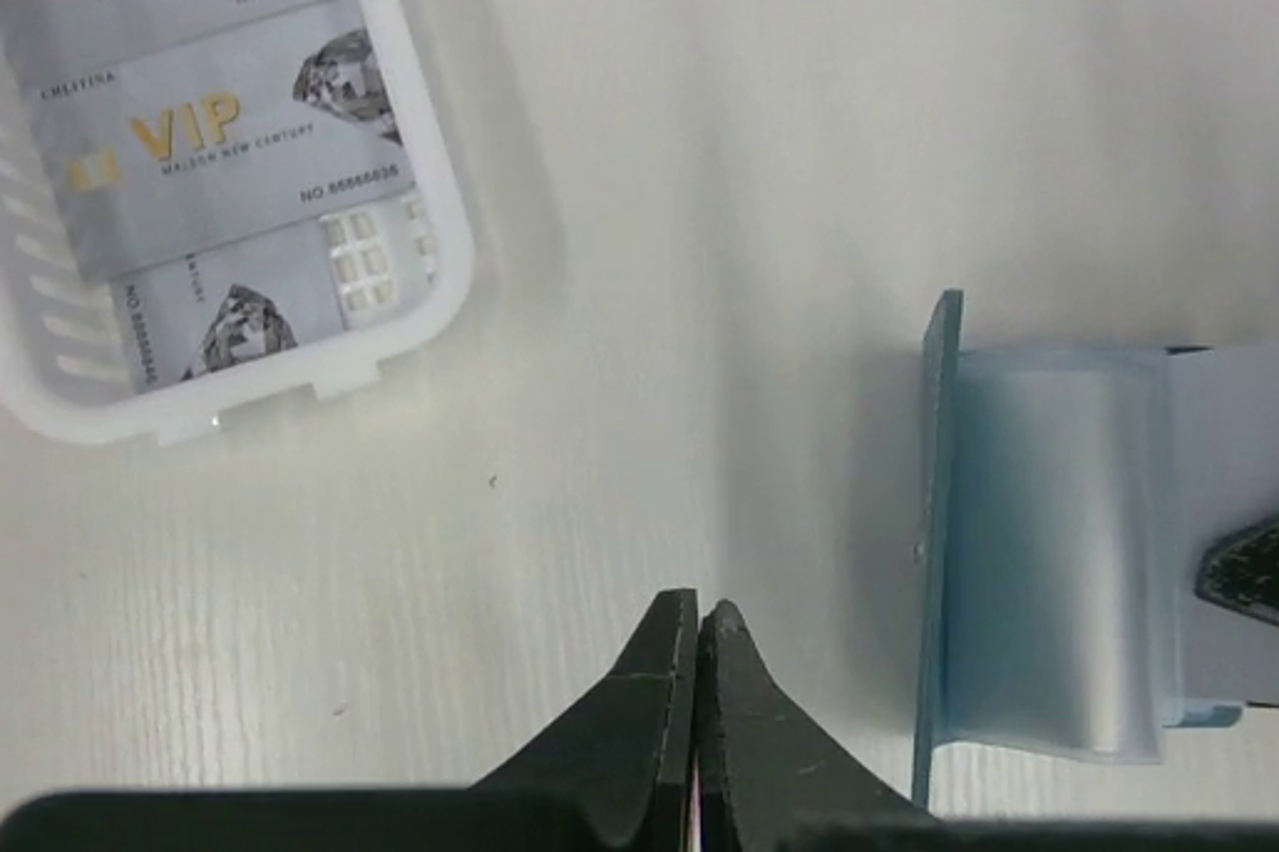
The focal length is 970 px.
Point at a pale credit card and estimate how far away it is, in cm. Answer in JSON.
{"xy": [232, 137], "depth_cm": 24.4}
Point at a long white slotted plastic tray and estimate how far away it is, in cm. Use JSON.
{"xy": [48, 339], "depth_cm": 21.6}
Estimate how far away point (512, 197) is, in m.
0.254
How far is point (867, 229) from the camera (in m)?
0.262
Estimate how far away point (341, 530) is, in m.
0.247
